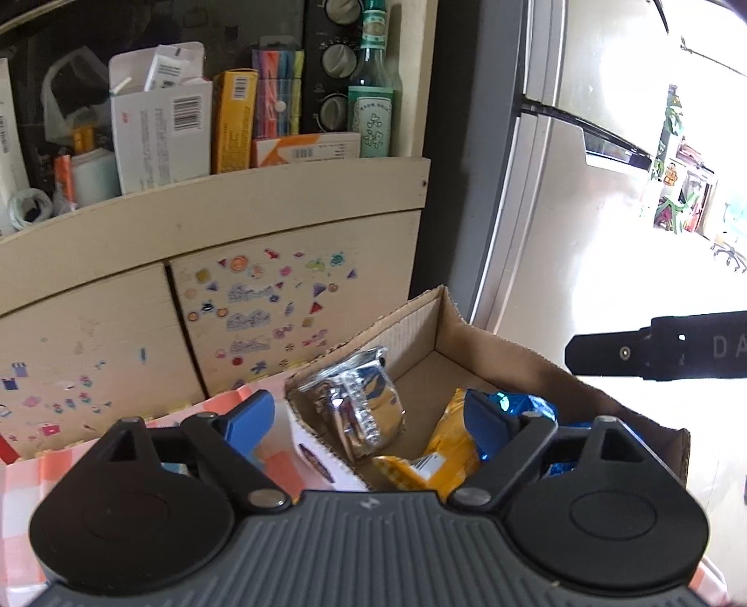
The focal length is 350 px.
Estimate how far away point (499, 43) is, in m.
0.281
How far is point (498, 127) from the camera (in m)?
0.334
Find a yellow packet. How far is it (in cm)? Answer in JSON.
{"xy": [449, 458], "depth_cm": 21.2}
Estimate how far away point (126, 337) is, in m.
0.248
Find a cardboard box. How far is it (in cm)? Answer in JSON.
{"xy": [437, 355], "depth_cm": 37.1}
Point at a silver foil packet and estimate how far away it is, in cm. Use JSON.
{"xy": [354, 395], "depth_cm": 23.9}
